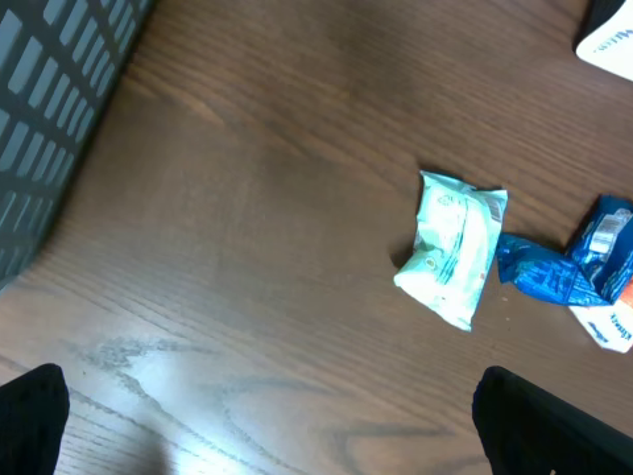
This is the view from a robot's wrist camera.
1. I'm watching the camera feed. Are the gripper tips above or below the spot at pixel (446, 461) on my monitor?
Above.
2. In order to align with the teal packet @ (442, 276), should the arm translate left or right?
right
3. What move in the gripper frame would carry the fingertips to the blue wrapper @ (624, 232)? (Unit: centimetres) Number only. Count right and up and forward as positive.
(30.0, -8.0, 25.2)
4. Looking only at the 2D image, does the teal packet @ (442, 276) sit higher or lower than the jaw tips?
Higher.
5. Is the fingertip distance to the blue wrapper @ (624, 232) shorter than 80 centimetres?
Yes.
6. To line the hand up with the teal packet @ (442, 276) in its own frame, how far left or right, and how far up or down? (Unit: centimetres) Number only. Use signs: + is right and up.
(14.1, -10.7)
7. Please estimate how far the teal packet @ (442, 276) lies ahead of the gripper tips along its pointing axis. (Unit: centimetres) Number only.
22.5
